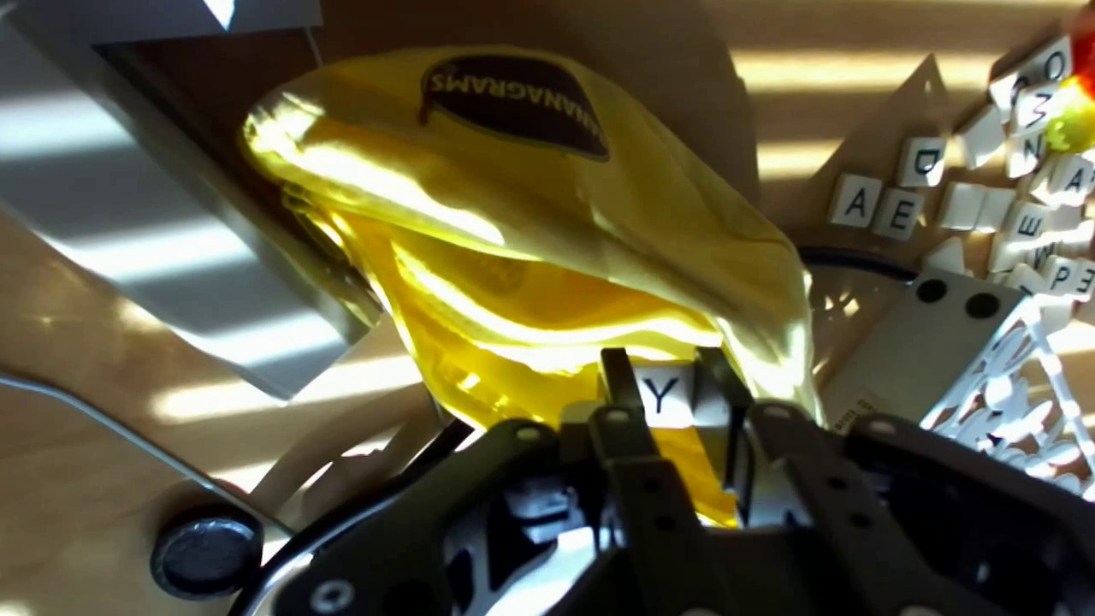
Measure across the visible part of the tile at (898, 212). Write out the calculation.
Real size: about 1.9 cm
Endpoints: (888, 237), (907, 191)
Size in the image = sqrt((907 - 888)^2 + (237 - 191)^2) = 50 px
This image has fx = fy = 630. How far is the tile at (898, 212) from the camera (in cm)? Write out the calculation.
Distance = focal length * real size / size in the image = 630 * 1.9 / 50 = 23.9 cm
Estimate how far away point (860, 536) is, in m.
0.09
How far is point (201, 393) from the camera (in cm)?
18.6
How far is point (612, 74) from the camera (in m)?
0.19
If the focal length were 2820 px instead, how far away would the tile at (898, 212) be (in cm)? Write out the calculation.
Distance = focal length * real size / size in the image = 2820 * 1.9 / 50 = 107.2 cm
